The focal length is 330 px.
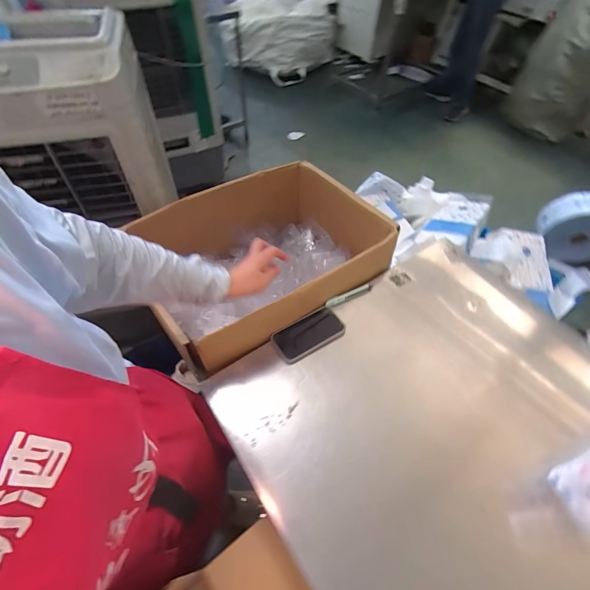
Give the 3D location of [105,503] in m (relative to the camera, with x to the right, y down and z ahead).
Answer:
(-0.153, 0.169, 0.268)

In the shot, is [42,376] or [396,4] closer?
[42,376]

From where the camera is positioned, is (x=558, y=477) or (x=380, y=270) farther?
(x=380, y=270)

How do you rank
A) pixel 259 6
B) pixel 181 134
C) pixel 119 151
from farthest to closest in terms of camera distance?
pixel 259 6 > pixel 181 134 > pixel 119 151

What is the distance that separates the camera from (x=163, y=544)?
17.78 inches

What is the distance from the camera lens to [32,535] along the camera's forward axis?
0.21 metres

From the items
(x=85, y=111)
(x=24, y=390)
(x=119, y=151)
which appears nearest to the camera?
(x=24, y=390)

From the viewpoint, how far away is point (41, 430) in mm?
209

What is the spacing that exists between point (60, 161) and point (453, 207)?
48.69 inches

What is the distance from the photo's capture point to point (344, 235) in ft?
3.18

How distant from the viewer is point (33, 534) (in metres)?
0.21

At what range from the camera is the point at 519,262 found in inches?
44.75

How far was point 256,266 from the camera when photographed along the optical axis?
1.769ft

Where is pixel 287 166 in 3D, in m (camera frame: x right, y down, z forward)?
(-0.020, -0.338, 0.875)

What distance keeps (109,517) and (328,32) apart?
2.81m

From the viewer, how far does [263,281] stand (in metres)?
0.54

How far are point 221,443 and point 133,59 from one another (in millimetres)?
1331

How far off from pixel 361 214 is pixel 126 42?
1.08m

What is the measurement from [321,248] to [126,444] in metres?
0.79

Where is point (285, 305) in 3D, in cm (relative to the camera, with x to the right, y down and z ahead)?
(-1.8, 2.1, 64.8)

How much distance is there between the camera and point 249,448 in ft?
1.82

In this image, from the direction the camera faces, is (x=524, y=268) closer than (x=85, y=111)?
No

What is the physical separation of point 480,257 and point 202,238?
918 millimetres
